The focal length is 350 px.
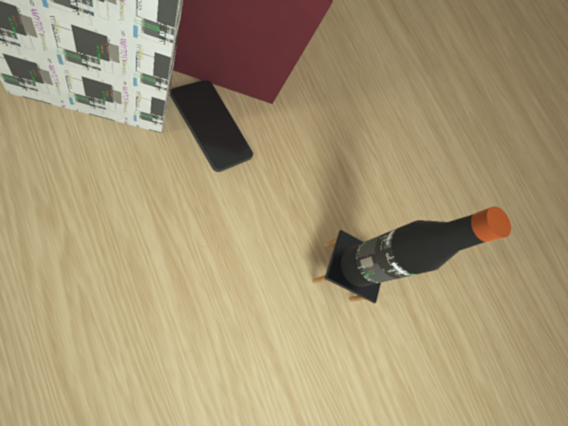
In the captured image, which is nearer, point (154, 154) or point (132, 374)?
point (132, 374)

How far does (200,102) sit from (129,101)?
0.413ft

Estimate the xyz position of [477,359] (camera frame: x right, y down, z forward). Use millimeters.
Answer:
(345, 262, 628)

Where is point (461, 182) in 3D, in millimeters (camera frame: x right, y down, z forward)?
(382, -66, 760)

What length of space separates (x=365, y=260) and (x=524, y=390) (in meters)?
0.466

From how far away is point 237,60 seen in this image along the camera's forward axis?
0.546 meters

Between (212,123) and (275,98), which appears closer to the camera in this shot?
(212,123)

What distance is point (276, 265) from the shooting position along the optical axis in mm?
540

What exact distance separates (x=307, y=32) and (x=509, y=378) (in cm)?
68.9

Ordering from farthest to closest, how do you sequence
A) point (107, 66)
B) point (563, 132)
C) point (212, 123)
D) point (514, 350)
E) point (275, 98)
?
point (563, 132)
point (514, 350)
point (275, 98)
point (212, 123)
point (107, 66)

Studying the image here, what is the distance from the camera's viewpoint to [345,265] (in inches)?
19.77

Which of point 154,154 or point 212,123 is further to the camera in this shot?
point 212,123

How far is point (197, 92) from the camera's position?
57.4 cm

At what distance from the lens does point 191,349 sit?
460mm

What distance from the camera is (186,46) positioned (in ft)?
1.737

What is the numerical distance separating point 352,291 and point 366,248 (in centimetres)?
8.3

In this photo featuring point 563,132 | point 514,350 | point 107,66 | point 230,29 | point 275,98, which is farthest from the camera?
point 563,132

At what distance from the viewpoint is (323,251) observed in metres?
0.579

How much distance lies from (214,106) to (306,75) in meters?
0.214

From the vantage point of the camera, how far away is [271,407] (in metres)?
0.474

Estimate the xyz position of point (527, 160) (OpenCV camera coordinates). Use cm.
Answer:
(60.9, -13.2, 87.9)

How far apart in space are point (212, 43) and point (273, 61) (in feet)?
0.308

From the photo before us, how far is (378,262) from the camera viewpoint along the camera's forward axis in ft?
1.431
